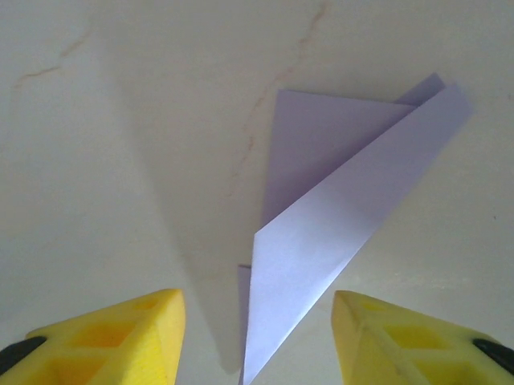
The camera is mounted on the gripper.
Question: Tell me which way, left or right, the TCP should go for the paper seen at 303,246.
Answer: right

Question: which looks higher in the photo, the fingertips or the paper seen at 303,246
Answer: the paper seen at 303,246

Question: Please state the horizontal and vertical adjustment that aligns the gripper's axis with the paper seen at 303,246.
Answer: right 2.4 cm, down 2.9 cm

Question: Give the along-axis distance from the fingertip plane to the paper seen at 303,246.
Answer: 6.8 cm

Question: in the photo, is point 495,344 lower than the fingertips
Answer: yes

